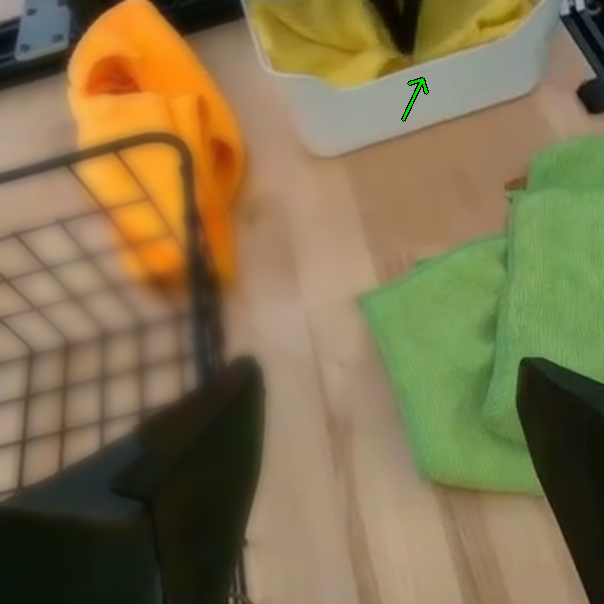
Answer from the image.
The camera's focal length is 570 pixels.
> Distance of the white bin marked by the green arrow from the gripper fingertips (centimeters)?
29.9
